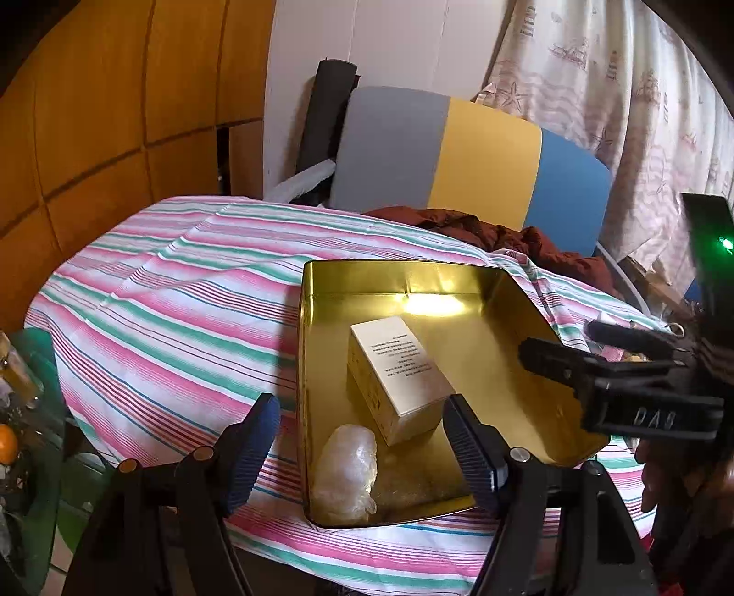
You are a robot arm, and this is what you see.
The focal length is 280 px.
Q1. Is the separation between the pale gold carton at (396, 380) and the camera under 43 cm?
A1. yep

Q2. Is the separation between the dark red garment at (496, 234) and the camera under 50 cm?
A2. nope

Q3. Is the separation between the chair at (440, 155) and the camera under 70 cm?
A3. nope

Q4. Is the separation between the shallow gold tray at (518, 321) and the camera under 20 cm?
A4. nope

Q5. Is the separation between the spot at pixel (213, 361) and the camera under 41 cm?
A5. yep

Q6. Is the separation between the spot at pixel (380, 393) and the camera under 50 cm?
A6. yep

